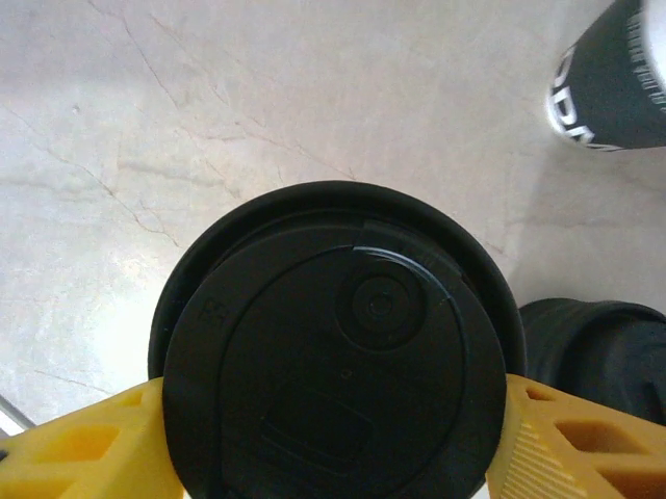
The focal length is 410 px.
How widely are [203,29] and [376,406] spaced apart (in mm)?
241

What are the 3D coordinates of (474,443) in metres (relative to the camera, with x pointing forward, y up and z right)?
(0.082, -0.039, 0.030)

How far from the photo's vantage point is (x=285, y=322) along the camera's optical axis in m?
0.08

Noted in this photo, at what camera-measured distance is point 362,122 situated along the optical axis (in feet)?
0.78

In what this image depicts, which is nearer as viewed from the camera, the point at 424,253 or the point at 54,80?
the point at 424,253

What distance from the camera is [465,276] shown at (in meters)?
0.09

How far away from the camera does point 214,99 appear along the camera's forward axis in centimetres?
24.2

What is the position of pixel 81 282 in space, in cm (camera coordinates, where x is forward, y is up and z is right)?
(25.5, -2.0, -15.5)

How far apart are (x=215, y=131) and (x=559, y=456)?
0.23 metres

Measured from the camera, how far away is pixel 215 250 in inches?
3.67

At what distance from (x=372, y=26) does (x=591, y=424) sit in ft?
0.75

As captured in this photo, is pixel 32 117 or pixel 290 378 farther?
pixel 32 117

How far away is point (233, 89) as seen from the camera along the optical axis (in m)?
0.24

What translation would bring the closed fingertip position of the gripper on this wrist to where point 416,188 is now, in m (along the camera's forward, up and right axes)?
(0.147, 0.072, 0.051)

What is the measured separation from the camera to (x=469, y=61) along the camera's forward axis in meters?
0.23

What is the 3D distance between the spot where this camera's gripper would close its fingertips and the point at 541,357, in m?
0.14

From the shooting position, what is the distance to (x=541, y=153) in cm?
23.5

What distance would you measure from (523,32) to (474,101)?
47 mm

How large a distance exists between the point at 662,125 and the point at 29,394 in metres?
0.37

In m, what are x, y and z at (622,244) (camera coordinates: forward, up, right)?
(0.236, 0.004, 0.172)

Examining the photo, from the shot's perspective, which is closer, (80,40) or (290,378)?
(290,378)

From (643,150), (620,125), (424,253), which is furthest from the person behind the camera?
(643,150)

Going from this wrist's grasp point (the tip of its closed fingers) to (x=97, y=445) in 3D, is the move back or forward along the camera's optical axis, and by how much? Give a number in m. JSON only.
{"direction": "back", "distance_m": 0.023}

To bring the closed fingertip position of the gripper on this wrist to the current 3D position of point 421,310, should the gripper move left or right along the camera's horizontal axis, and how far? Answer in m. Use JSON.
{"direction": "right", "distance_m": 0.017}

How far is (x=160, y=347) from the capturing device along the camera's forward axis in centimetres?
9.4

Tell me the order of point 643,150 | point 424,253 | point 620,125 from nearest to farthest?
point 424,253
point 620,125
point 643,150

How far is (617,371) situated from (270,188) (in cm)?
19.5
